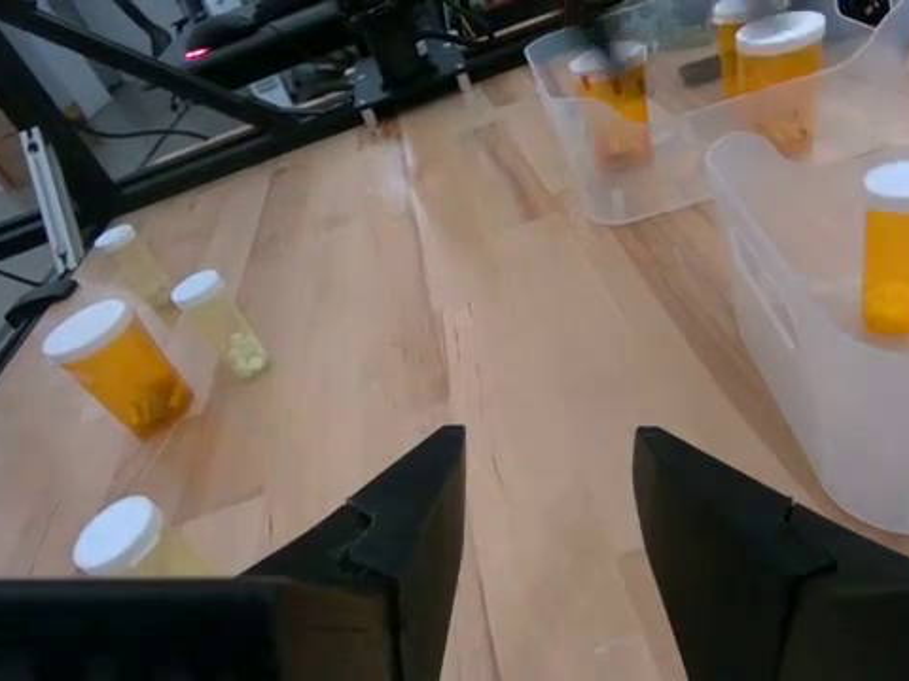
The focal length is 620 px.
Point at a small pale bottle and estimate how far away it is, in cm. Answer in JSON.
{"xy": [203, 299], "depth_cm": 32.0}
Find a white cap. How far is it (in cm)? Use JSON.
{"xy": [80, 337], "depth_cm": 30.8}
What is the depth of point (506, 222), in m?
0.405
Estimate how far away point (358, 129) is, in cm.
65.9
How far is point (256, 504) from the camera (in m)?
0.275
